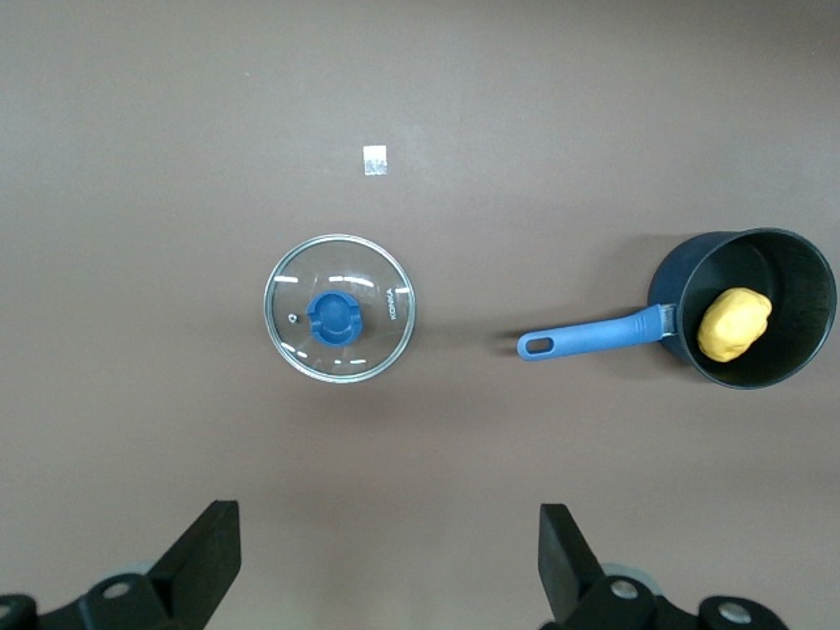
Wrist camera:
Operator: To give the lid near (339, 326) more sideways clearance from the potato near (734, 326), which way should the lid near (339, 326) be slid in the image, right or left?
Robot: left
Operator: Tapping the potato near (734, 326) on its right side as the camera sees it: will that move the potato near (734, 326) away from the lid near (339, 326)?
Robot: no
